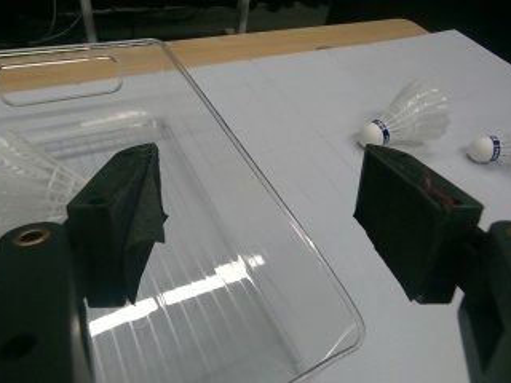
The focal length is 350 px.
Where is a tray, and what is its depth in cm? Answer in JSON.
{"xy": [243, 315], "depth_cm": 21.1}
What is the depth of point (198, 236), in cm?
24.4
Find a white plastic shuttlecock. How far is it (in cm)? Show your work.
Position in the image: (412, 122)
Edge pixels: (390, 107), (424, 141)
Size in pixels = √((424 − 390)² + (141 − 107)²) = 48 px
True size ≈ 4.9 cm
Depth = focal length × true size / size in pixels = 350 × 4.9 / 48 = 35.7 cm
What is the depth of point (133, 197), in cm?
8.8
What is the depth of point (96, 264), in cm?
7.8
